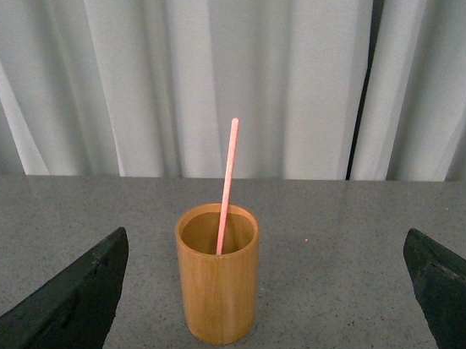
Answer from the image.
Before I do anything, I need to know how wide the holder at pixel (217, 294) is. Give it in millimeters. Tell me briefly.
In reality, the holder at pixel (217, 294) is 76 millimetres wide.
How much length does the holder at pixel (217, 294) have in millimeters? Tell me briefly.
Measured along its longest side, the holder at pixel (217, 294) is about 147 millimetres.
